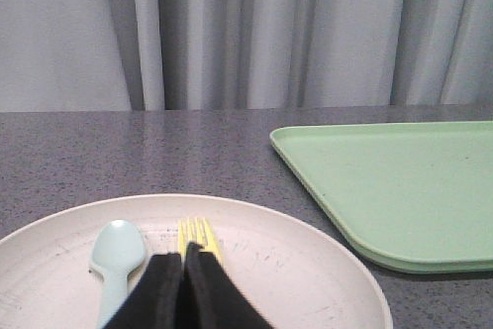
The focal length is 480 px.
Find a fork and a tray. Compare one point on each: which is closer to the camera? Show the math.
Fork: pixel (195, 229), depth: about 31.0 cm
Tray: pixel (409, 189), depth: about 38.8 cm
Comparison: 31.0 < 38.8
Closer to the camera: fork
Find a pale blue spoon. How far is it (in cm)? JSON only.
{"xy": [118, 254], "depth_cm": 28.4}
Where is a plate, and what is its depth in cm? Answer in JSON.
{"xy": [15, 315], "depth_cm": 24.2}
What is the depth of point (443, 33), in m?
0.635
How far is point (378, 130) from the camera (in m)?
0.518
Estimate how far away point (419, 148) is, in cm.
48.1
